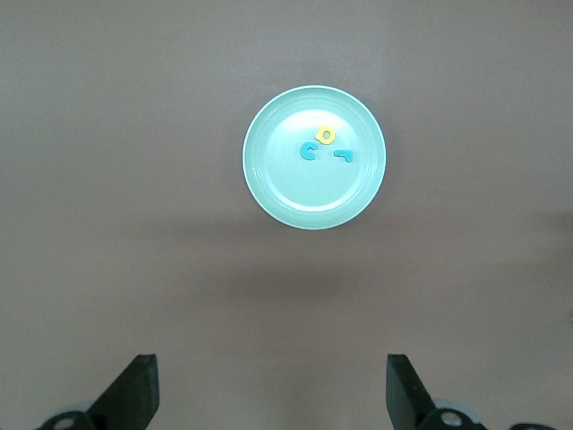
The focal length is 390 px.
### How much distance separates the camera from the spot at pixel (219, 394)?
About 0.633 metres

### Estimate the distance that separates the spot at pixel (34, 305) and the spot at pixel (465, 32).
About 0.751 metres

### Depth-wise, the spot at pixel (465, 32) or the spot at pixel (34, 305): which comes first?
The spot at pixel (465, 32)

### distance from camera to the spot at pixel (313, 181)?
About 0.556 metres

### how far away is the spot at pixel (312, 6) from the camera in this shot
About 0.517 metres

